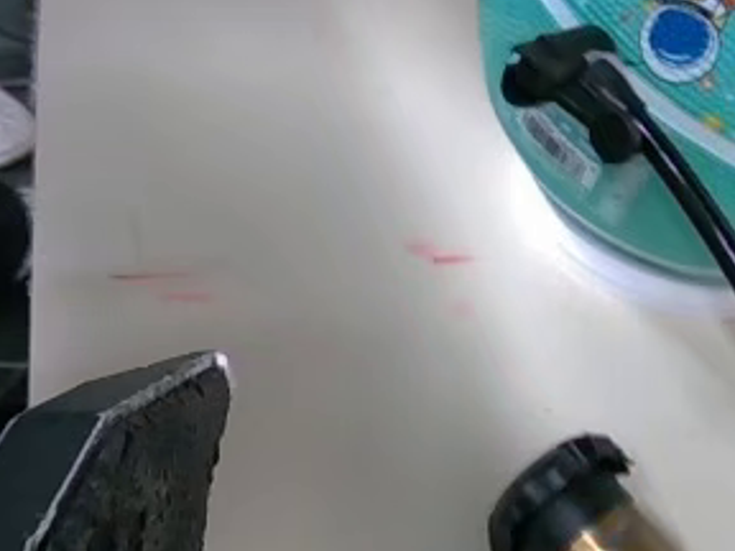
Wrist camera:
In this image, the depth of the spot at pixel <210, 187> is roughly 36.4 cm.
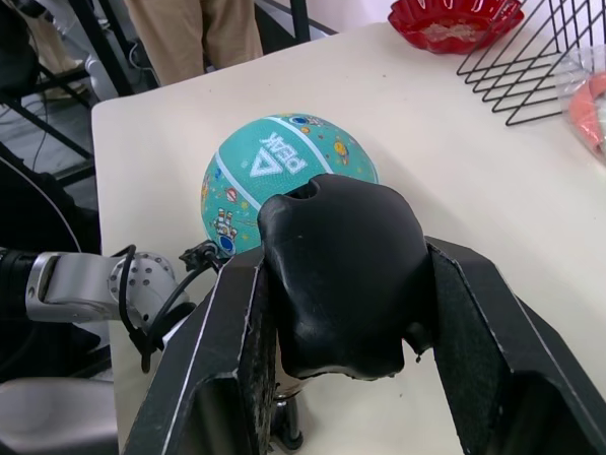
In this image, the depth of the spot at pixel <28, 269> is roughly 34.8 cm.
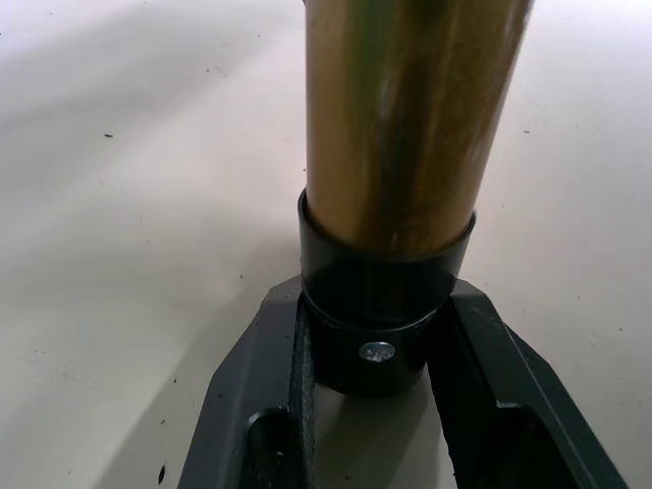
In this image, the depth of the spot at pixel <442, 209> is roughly 5.7 cm.
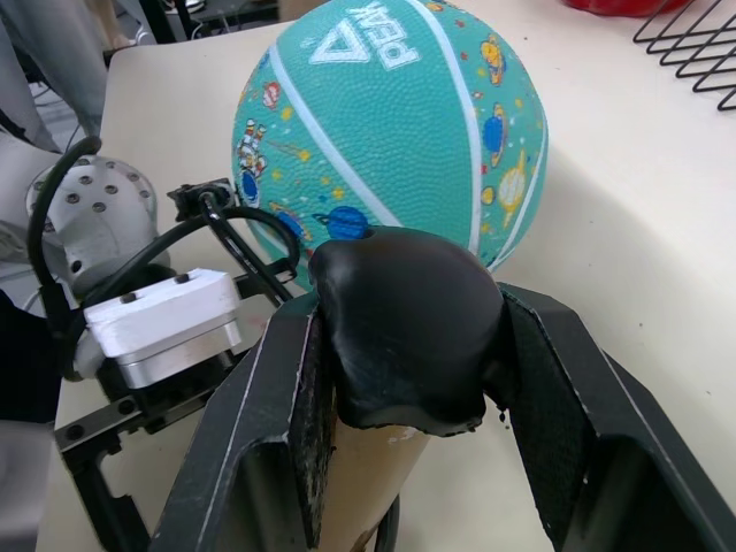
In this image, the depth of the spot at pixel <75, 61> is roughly 102.1 cm.
